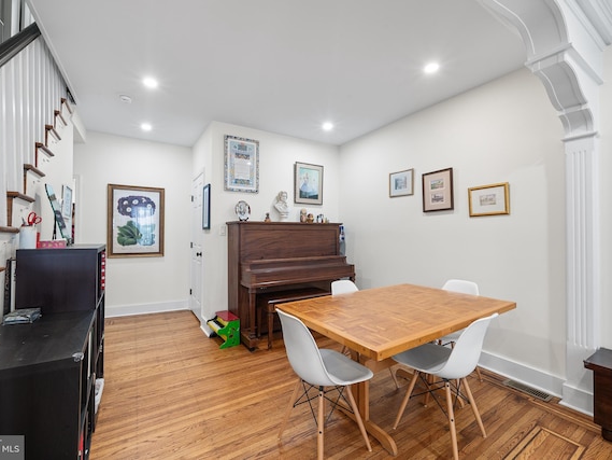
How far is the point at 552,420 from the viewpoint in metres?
2.04

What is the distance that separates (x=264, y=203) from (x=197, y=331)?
196cm

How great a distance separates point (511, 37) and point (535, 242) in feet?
5.43

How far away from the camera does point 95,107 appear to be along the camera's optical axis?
10.4 ft

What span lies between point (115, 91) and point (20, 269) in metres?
2.12

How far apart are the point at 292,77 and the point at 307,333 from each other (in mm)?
2333

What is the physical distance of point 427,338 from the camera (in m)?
1.50

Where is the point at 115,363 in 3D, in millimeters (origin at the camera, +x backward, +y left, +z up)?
(-2710, 1925, -1345)

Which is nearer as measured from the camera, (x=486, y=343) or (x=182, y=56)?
(x=182, y=56)

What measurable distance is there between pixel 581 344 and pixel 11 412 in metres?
3.33

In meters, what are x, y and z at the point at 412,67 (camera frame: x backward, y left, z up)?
(-2.54, -0.95, 1.46)

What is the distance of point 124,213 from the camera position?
4.15m

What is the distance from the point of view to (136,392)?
7.38ft

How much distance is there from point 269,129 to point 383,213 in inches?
78.6

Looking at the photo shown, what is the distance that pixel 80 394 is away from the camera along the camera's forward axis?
111cm

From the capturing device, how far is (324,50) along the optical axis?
7.41 feet

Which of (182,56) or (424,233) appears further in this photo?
(424,233)

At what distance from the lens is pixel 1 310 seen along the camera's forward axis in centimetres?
148

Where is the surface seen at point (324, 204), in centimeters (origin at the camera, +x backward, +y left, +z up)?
(-459, -29, 42)

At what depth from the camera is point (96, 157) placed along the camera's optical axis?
3962 mm

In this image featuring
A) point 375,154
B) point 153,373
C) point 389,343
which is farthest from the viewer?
point 375,154

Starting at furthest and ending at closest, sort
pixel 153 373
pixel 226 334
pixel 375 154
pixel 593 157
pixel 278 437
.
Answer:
pixel 375 154
pixel 226 334
pixel 153 373
pixel 593 157
pixel 278 437
